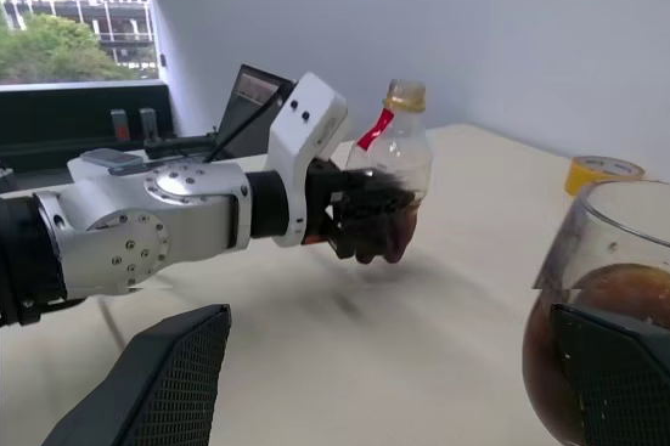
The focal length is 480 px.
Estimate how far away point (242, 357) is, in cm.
34.2
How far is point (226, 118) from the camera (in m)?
1.058
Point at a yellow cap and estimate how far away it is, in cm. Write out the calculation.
Pixel: (405, 96)
Edges: (386, 93), (425, 97)
Span in pixels = √((425 - 386)² + (97 - 93)²) = 39 px
Physical span ≈ 2.9 cm
Depth = focal length · physical span / span in pixels = 480 · 2.9 / 39 = 35.7 cm
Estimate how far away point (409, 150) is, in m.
0.371
